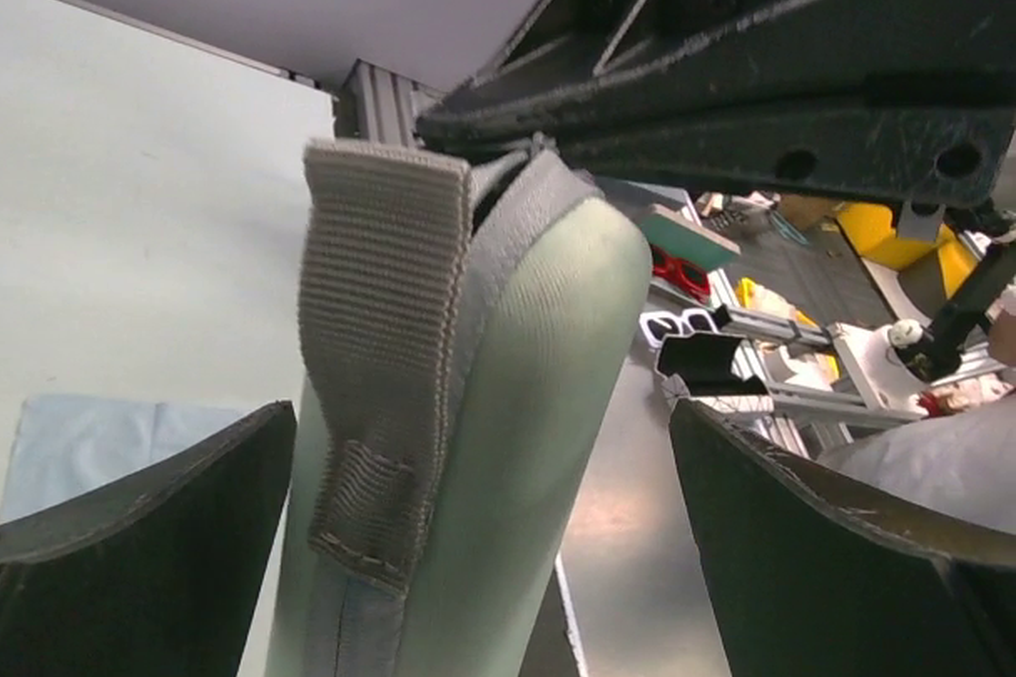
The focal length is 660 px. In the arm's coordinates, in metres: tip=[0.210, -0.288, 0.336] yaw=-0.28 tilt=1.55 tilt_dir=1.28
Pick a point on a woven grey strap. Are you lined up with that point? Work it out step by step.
Woven grey strap: at (390, 221)
Going straight down, the gripper lands at: (479, 386)
Offset right in the picture ≈ -0.046 m
Offset up in the picture ≈ -0.018 m (as if seen from straight overhead; perspective puts the point's pixel above the landing spot)
Picture right, in the arm's axes = (cos(yaw), sin(yaw)) = (cos(-0.28), sin(-0.28)) = (0.961, -0.276)
Picture up, in the arm's axes = (-sin(yaw), cos(yaw)) = (0.276, 0.961)
Move = offset right · picture right + offset up · picture up = -0.046 · (0.961, -0.276) + (-0.018) · (0.276, 0.961) = (-0.049, -0.005) m
New position = tip + move = (0.210, -0.288) + (-0.049, -0.005) = (0.161, -0.293) m
Length of the move = √((-0.049)² + (-0.005)²) = 0.049 m
Lined up (within 0.02 m)? 0.049 ≥ 0.02, so no
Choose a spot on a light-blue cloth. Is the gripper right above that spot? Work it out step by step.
Light-blue cloth: at (77, 445)
Going straight down, the gripper lands at: (479, 386)
Offset right in the picture ≈ -0.098 m
Offset up in the picture ≈ 0.104 m (as if seen from straight overhead; perspective puts the point's pixel below the landing spot)
Picture right, in the arm's axes = (cos(yaw), sin(yaw)) = (cos(-0.28), sin(-0.28)) = (0.961, -0.276)
Picture up, in the arm's axes = (-sin(yaw), cos(yaw)) = (0.276, 0.961)
Move = offset right · picture right + offset up · picture up = -0.098 · (0.961, -0.276) + 0.104 · (0.276, 0.961) = (-0.065, 0.127) m
New position = tip + move = (0.210, -0.288) + (-0.065, 0.127) = (0.145, -0.161) m
Length of the move = √((-0.065)² + 0.127²) = 0.143 m
Lined up (within 0.02 m)? 0.143 ≥ 0.02, so no
